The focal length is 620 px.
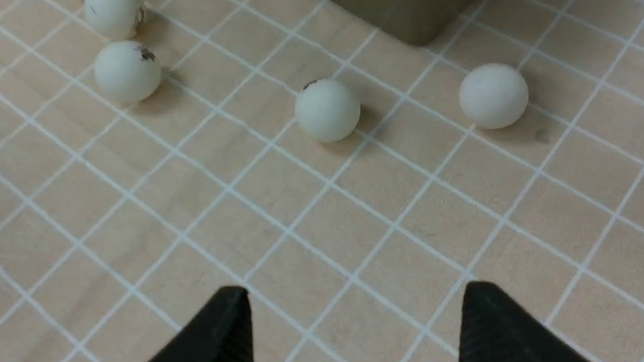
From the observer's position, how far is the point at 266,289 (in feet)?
1.145

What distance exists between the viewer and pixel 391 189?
37.1cm

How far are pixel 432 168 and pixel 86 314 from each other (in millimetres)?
214

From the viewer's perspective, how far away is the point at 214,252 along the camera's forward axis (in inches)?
14.25

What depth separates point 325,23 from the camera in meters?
0.437

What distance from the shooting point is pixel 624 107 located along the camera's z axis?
0.384 m

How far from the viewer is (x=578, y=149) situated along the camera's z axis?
374 millimetres

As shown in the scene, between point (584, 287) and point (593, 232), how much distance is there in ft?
0.111

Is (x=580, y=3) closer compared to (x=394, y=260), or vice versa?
(x=394, y=260)

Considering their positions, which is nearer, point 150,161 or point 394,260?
point 394,260

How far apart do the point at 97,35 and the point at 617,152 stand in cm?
35.6

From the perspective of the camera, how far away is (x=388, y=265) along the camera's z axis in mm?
349

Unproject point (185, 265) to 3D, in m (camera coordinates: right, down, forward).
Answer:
(-0.078, 0.048, 0.360)

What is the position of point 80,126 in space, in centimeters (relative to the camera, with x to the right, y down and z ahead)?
(-15.8, -3.6, 41.2)

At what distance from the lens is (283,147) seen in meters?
0.391

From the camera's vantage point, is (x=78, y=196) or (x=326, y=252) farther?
(x=78, y=196)

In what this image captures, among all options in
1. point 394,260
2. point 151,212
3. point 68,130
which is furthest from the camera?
point 68,130

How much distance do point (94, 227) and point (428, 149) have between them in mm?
206

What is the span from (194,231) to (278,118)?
0.090 m

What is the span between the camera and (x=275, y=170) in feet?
1.259

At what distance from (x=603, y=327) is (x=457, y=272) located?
0.078 metres

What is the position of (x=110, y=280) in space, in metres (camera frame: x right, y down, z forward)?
(-0.120, 0.056, 0.360)

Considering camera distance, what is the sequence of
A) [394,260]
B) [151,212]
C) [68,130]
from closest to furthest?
[394,260] → [151,212] → [68,130]
